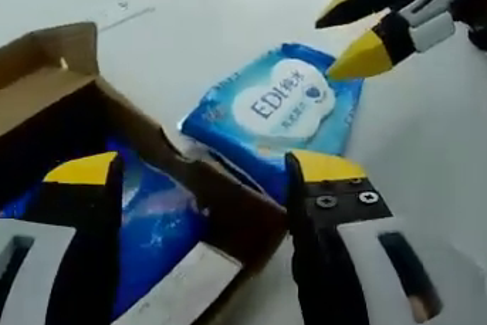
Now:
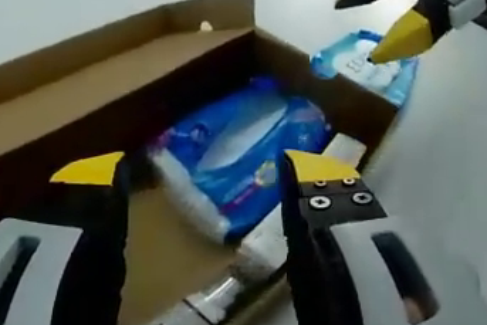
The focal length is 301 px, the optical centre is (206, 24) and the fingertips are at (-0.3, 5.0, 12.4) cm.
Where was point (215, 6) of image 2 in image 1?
[67, 38]
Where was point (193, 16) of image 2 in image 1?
[56, 49]
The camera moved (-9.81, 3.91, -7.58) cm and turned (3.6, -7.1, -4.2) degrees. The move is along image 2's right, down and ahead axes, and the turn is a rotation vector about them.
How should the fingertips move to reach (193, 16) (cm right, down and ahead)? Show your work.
Match in image 1: (56, 49)
Lens distortion: too large to triangulate
Estimated depth ≈ 35.5 cm
Right of the camera = (x − centre x) × depth / focal length = (193 − 206) × 35.5 / 301 = -1.5 cm
Down from the camera = (y − centre y) × depth / focal length = (16 − 24) × 35.5 / 301 = -0.9 cm
From the fingertips = (right, down, depth) − fingertips = (-1.5, -0.9, 35.5) − (-0.3, 5.0, 12.4) = (-1.2, -5.9, 23.1) cm
If I closed now, would that point be between the fingertips? no
